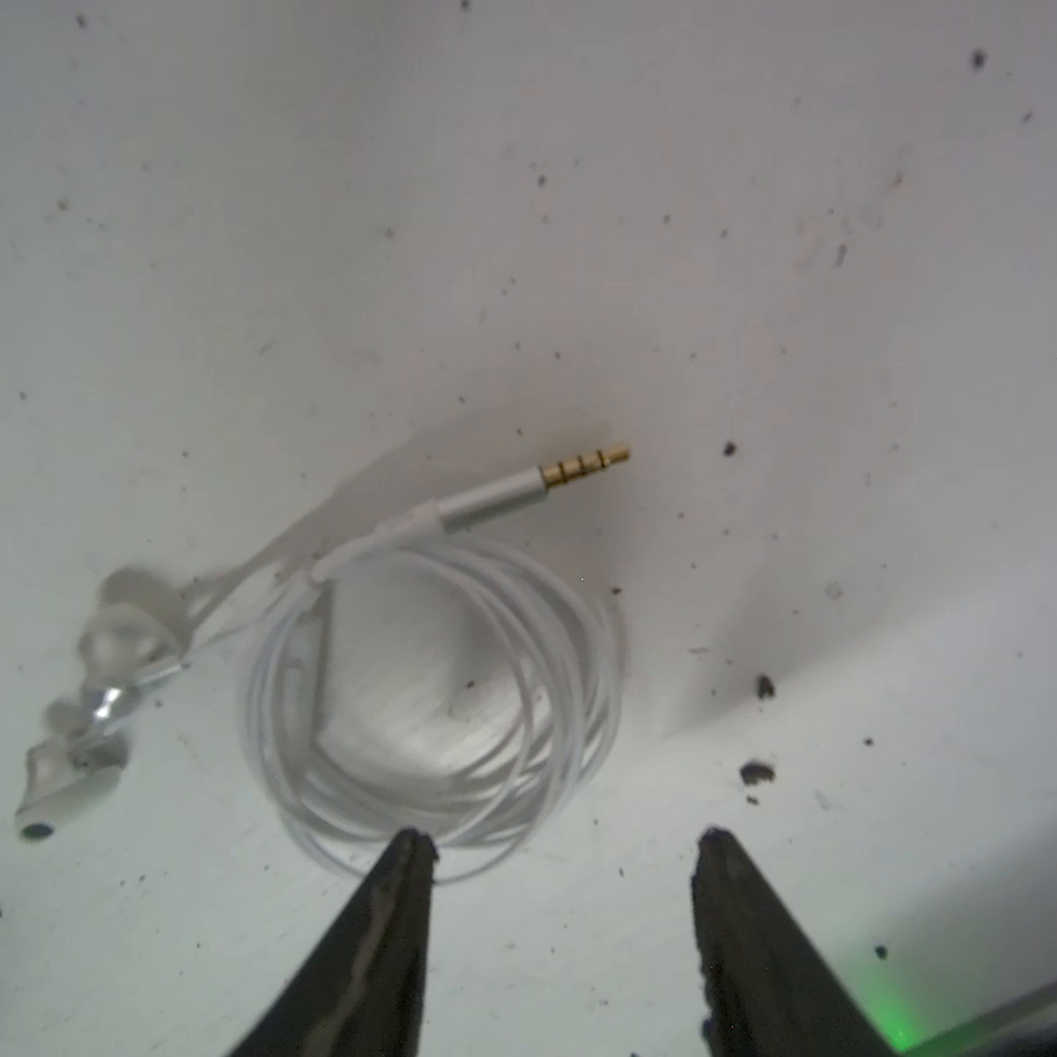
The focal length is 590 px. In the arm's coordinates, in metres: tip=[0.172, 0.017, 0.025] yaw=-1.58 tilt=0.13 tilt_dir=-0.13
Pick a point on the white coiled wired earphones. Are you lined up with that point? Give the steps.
White coiled wired earphones: pixel (435, 693)
Spot straight below the gripper: (555, 765)
Error right in the picture ≈ -0.022 m
Error up in the picture ≈ 0.015 m
Picture right, in the arm's axes = (cos(yaw), sin(yaw)) = (cos(-1.58), sin(-1.58)) = (-0.009, -1.000)
Picture up, in the arm's axes = (-sin(yaw), cos(yaw)) = (1.000, -0.009)
Move = error right × picture right + error up × picture up = -0.022 × (-0.009, -1.000) + 0.015 × (1.000, -0.009) = (0.015, 0.022) m
Target = tip + move = (0.172, 0.017) + (0.015, 0.022) = (0.187, 0.039) m
Distance to move = √(0.015² + 0.022²) = 0.027 m
Lined up (within 0.02 m)? 0.027 ≥ 0.02, so no
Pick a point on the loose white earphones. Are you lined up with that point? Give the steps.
Loose white earphones: pixel (304, 660)
Spot straight below the gripper: (555, 765)
Error right in the picture ≈ -0.045 m
Error up in the picture ≈ 0.022 m
Picture right, in the arm's axes = (cos(yaw), sin(yaw)) = (cos(-1.58), sin(-1.58)) = (-0.009, -1.000)
Picture up, in the arm's axes = (-sin(yaw), cos(yaw)) = (1.000, -0.009)
Move = error right × picture right + error up × picture up = -0.045 × (-0.009, -1.000) + 0.022 × (1.000, -0.009) = (0.022, 0.045) m
Target = tip + move = (0.172, 0.017) + (0.022, 0.045) = (0.194, 0.062) m
Distance to move = √(0.022² + 0.045²) = 0.050 m
Lined up (within 0.02 m)? 0.050 ≥ 0.02, so no
